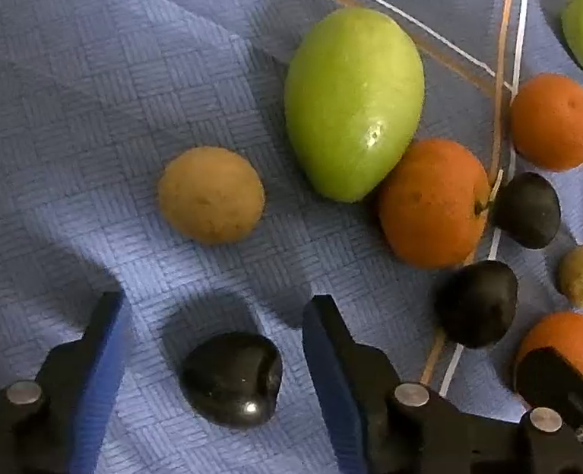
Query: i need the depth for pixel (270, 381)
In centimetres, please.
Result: 11.5 centimetres
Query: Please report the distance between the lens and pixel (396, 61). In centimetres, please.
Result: 11.3 centimetres
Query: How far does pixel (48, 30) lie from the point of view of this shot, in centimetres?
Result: 11.3 centimetres
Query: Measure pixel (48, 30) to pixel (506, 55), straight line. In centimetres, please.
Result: 16.9 centimetres
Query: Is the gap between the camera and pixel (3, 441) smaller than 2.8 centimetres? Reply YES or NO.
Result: NO
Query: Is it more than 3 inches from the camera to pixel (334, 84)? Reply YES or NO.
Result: YES
